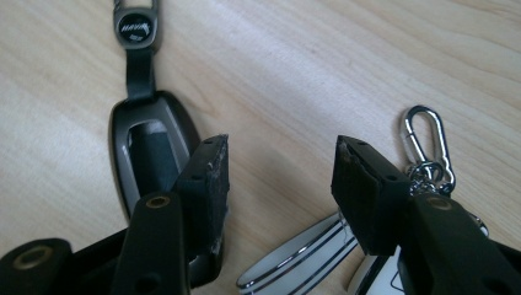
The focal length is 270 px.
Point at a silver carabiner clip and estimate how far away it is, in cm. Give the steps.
Location: (429, 170)
Endpoints: (408, 156), (446, 147)
Apparent size = √((446 − 408)² + (156 − 147)²) = 39 px
Physical size ≈ 2.0 cm
Distance = focal length × physical size / apparent size = 270 × 2.0 / 39 = 13.8 cm
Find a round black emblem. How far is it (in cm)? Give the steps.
Location: (134, 23)
Endpoints: (119, 28), (151, 28)
Apparent size = 151 − 119 = 32 px
Physical size ≈ 1.4 cm
Distance = focal length × physical size / apparent size = 270 × 1.4 / 32 = 11.8 cm
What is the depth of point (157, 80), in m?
0.132
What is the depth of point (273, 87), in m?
0.135
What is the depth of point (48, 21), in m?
0.130
